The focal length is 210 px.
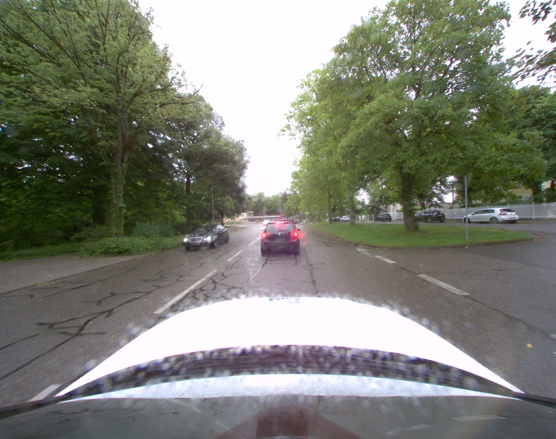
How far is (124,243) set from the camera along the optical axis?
10818 mm

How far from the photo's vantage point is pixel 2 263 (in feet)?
31.2

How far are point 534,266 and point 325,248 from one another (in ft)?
22.3

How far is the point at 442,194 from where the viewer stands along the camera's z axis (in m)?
34.1

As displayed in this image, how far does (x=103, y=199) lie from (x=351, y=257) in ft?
49.7

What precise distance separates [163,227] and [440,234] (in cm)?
1743

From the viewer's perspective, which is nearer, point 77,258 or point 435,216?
point 77,258

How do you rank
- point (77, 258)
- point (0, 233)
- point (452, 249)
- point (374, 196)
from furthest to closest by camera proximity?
point (374, 196) → point (0, 233) → point (77, 258) → point (452, 249)

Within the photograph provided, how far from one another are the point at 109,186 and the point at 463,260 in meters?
17.2

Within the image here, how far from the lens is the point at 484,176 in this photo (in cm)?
1019

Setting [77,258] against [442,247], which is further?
[77,258]

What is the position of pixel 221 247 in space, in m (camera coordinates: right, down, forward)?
(-3.49, 1.67, 12.03)

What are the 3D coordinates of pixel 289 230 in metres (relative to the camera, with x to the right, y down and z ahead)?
(0.34, 0.50, 8.86)

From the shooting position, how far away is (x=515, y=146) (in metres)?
8.28

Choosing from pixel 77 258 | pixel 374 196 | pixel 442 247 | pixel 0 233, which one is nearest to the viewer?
pixel 442 247

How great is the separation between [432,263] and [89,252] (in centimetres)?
1509

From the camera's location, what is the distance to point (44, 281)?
19.8ft

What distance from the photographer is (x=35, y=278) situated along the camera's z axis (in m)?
6.40

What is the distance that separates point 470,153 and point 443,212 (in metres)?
20.4

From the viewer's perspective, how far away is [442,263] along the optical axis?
645 centimetres

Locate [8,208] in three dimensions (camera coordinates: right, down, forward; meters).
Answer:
(-18.36, -0.63, 13.99)

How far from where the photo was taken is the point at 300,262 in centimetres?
754

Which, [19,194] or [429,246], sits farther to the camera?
[19,194]
